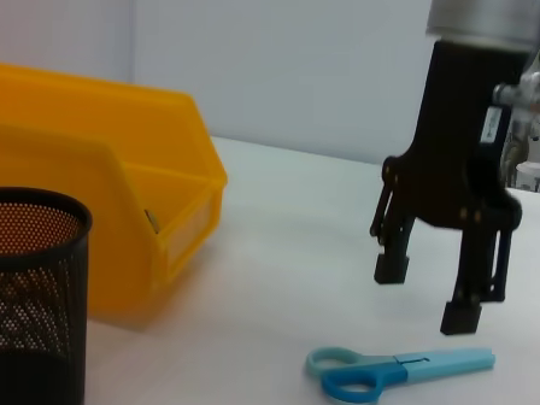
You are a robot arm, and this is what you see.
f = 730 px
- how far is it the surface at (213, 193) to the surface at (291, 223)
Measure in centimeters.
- 12.8 cm
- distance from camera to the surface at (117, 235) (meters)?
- 0.434 m
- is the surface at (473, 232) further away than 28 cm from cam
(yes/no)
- yes
